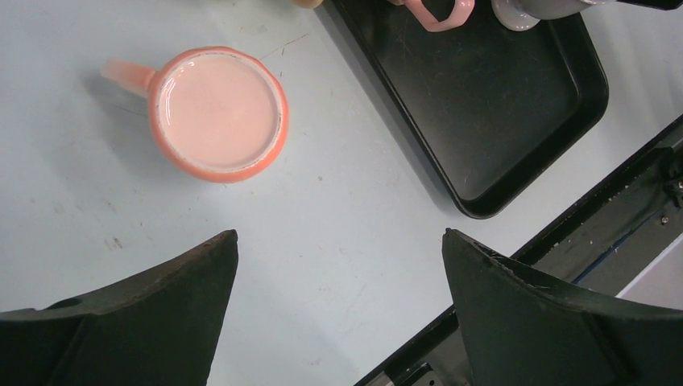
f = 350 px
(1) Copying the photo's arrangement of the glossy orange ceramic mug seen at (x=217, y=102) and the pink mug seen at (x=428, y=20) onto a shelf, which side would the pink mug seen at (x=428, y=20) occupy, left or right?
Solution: right
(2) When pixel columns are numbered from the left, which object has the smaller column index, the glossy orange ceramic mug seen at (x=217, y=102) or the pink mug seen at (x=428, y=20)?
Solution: the glossy orange ceramic mug
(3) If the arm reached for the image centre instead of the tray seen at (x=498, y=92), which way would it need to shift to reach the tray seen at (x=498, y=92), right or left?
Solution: right
